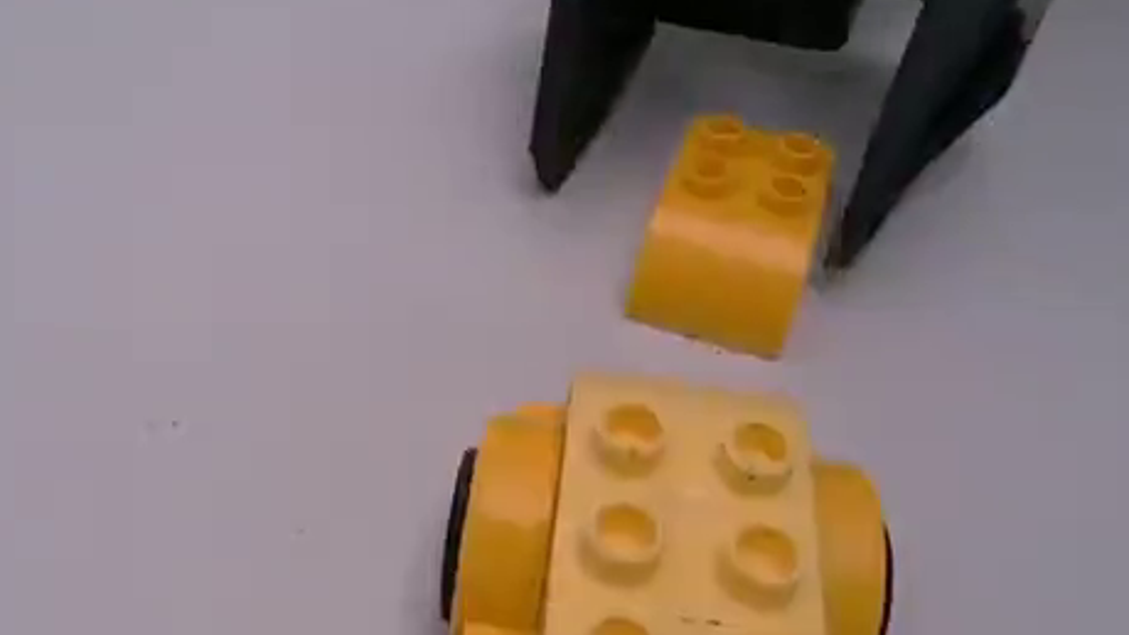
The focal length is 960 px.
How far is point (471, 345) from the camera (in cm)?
19.2
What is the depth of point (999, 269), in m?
0.22
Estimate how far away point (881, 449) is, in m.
0.18
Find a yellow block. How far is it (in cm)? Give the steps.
Location: (739, 212)
Endpoints: (658, 208), (811, 255)
Apparent size = sqrt((811 - 658)**2 + (255 - 208)**2) = 160 px
Physical size ~ 3.1 cm
Distance from the camera = focal length * physical size / apparent size = 960 * 3.1 / 160 = 18.6 cm
